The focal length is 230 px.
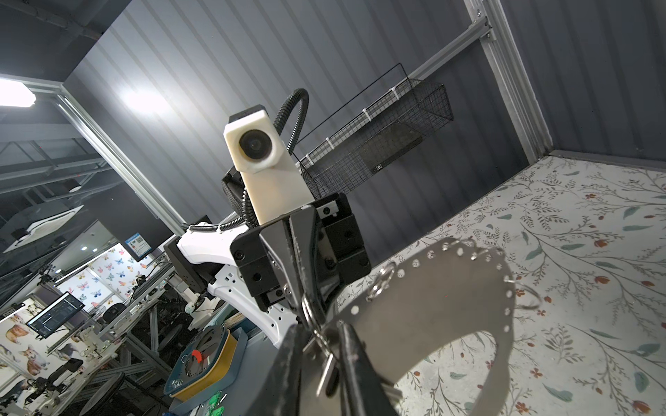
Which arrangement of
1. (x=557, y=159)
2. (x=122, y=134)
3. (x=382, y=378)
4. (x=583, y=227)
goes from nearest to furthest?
(x=382, y=378)
(x=583, y=227)
(x=557, y=159)
(x=122, y=134)

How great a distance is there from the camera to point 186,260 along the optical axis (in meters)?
0.45

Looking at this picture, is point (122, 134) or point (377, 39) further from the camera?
point (122, 134)

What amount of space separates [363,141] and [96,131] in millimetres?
765

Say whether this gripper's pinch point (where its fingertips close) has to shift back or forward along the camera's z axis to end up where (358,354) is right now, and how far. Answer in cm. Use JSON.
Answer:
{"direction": "back", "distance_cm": 1.9}

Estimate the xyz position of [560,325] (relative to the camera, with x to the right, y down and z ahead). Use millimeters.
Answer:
(359, 173, 350)

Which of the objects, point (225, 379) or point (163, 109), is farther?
point (225, 379)

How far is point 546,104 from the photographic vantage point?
0.61 metres

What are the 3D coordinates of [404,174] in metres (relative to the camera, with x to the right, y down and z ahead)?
(0.259, -0.084, 0.725)

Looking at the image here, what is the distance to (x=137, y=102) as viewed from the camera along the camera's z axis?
25.63 inches

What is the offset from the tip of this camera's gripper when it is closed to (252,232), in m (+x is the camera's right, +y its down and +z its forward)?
(-0.050, -0.030, 0.081)

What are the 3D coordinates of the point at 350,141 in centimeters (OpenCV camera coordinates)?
(8.5, -16.6, 67.2)

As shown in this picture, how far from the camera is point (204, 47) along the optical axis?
2.021 feet

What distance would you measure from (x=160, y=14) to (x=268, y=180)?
2.319ft

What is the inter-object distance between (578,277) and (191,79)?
920 mm

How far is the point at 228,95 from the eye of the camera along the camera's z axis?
25.54 inches

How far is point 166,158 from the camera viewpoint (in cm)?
69.4

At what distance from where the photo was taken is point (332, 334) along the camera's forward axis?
102 mm

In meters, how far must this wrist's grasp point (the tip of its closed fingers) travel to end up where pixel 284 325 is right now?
0.43

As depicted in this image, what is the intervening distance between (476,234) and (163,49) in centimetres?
92.2

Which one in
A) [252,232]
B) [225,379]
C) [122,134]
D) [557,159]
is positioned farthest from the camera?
[225,379]

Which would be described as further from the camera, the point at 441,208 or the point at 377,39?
the point at 441,208

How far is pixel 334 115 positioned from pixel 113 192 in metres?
0.73

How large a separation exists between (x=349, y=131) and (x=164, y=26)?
0.54 meters

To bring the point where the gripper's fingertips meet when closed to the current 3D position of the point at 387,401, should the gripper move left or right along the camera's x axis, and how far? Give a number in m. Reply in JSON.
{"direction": "right", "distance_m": 0.018}

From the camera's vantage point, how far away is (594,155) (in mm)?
555

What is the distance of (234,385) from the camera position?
0.71 m
